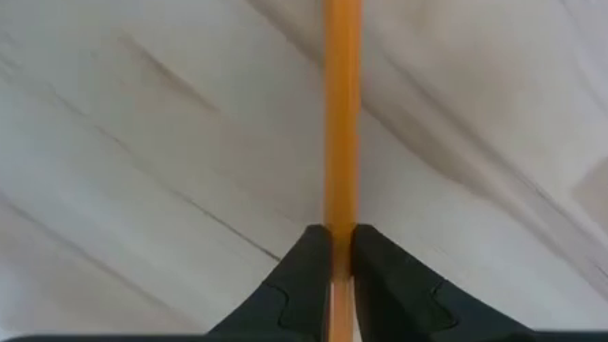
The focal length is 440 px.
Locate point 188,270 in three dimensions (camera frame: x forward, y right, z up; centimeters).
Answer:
(12.3, -3.2, -2.8)

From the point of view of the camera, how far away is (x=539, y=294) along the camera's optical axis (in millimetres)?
134

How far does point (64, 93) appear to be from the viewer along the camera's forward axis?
10.5cm

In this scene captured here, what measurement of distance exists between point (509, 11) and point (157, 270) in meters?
0.113

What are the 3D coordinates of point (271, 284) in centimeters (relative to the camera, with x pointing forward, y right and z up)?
(7.5, -0.5, -1.9)

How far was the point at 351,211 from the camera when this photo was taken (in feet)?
0.342

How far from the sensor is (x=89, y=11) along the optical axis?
0.324ft

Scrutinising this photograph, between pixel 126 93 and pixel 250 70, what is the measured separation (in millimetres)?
31

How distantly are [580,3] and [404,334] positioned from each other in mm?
90

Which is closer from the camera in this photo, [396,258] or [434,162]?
[396,258]

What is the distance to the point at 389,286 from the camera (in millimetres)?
77

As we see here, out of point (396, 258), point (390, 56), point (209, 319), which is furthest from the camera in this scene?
point (209, 319)

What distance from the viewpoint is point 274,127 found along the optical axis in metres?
0.111

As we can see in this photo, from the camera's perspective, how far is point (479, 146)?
0.117 m

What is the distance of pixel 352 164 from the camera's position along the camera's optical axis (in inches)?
4.01

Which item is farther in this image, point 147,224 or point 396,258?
point 147,224

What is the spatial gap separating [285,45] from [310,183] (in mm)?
36

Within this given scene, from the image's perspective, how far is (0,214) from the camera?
114 mm

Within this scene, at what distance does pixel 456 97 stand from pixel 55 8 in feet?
0.319

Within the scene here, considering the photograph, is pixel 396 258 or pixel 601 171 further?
pixel 601 171

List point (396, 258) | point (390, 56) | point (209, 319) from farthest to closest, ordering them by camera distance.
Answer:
point (209, 319), point (390, 56), point (396, 258)

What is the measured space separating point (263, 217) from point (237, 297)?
26 millimetres

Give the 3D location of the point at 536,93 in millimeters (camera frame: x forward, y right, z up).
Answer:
(113, 59, 20)
